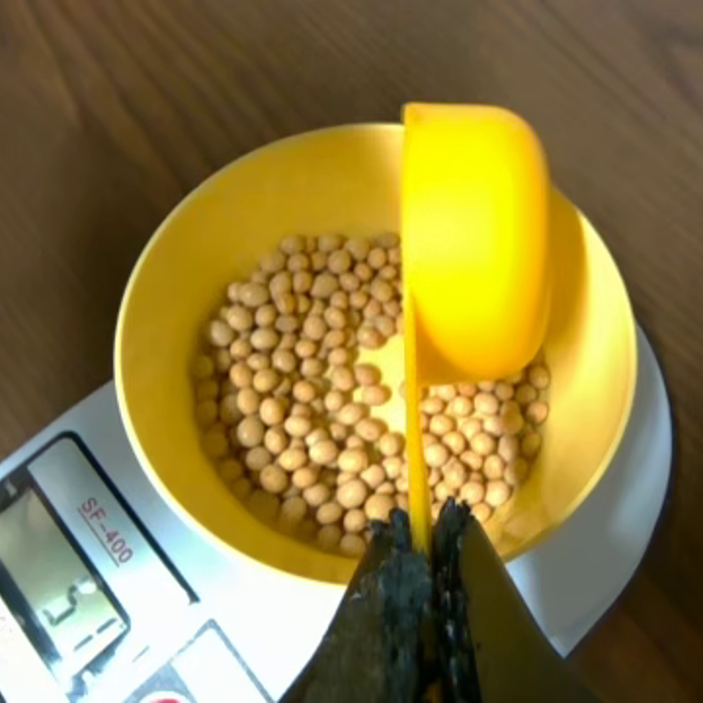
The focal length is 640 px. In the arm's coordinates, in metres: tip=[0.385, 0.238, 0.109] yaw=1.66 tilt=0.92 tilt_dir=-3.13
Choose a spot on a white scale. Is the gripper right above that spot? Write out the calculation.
White scale: pixel (45, 569)
Where the gripper would land: (374, 634)
Error right in the picture ~ -0.094 m
Error up in the picture ~ 0.014 m
Picture right, in the arm's axes = (cos(yaw), sin(yaw)) = (cos(1.66), sin(1.66)) = (-0.089, 0.996)
Picture up, in the arm's axes = (-sin(yaw), cos(yaw)) = (-0.996, -0.089)
Move = error right * picture right + error up * picture up = -0.094 * (-0.089, 0.996) + 0.014 * (-0.996, -0.089) = (-0.006, -0.095) m
Goal = tip + move = (0.385, 0.238) + (-0.006, -0.095) = (0.379, 0.143) m
Distance to move = sqrt((-0.006)**2 + (-0.095)**2) = 0.095 m
Lined up (within 0.02 m)? 0.095 >= 0.02, so no
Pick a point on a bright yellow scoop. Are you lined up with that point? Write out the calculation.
Bright yellow scoop: pixel (477, 235)
Where the gripper would land: (374, 634)
Error right in the picture ~ 0.014 m
Error up in the picture ~ 0.065 m
Picture right, in the arm's axes = (cos(yaw), sin(yaw)) = (cos(1.66), sin(1.66)) = (-0.089, 0.996)
Picture up, in the arm's axes = (-sin(yaw), cos(yaw)) = (-0.996, -0.089)
Move = error right * picture right + error up * picture up = 0.014 * (-0.089, 0.996) + 0.065 * (-0.996, -0.089) = (-0.066, 0.008) m
Goal = tip + move = (0.385, 0.238) + (-0.066, 0.008) = (0.319, 0.246) m
Distance to move = sqrt((-0.066)**2 + 0.008**2) = 0.066 m
Lined up (within 0.02 m)? 0.066 >= 0.02, so no
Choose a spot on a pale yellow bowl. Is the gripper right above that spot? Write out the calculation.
Pale yellow bowl: pixel (153, 334)
Where the gripper would land: (374, 634)
Error right in the picture ~ -0.059 m
Error up in the picture ~ 0.061 m
Picture right, in the arm's axes = (cos(yaw), sin(yaw)) = (cos(1.66), sin(1.66)) = (-0.089, 0.996)
Picture up, in the arm's axes = (-sin(yaw), cos(yaw)) = (-0.996, -0.089)
Move = error right * picture right + error up * picture up = -0.059 * (-0.089, 0.996) + 0.061 * (-0.996, -0.089) = (-0.056, -0.064) m
Goal = tip + move = (0.385, 0.238) + (-0.056, -0.064) = (0.329, 0.174) m
Distance to move = sqrt((-0.056)**2 + (-0.064)**2) = 0.085 m
Lined up (within 0.02 m)? 0.085 >= 0.02, so no
